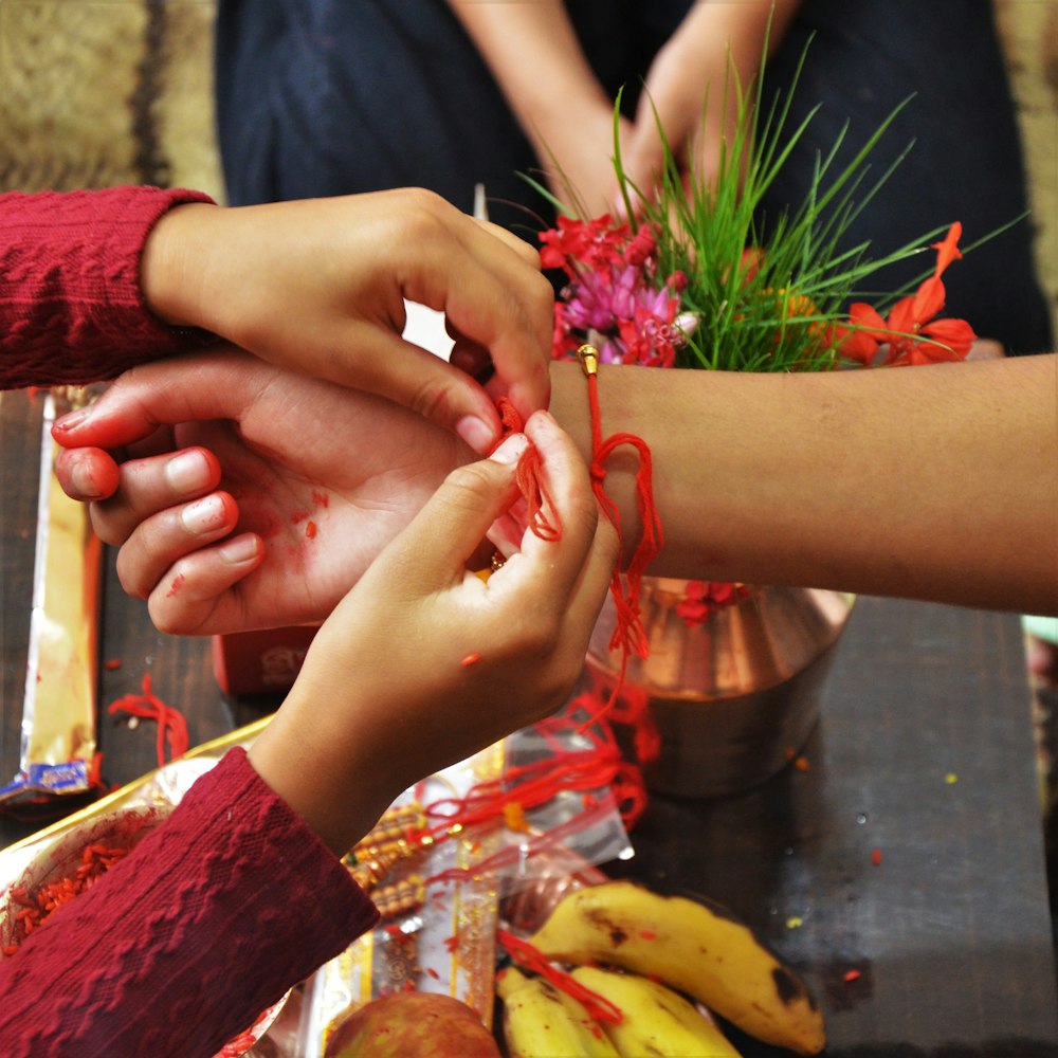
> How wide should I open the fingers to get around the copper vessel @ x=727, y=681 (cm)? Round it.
9 centimetres
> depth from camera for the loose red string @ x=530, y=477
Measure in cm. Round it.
52 centimetres
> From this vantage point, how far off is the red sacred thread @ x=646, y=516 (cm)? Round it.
58 centimetres
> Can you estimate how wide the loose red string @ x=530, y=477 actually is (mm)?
9 millimetres
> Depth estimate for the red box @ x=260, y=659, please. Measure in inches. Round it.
25 inches
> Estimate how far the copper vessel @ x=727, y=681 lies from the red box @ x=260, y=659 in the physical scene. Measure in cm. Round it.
18 centimetres
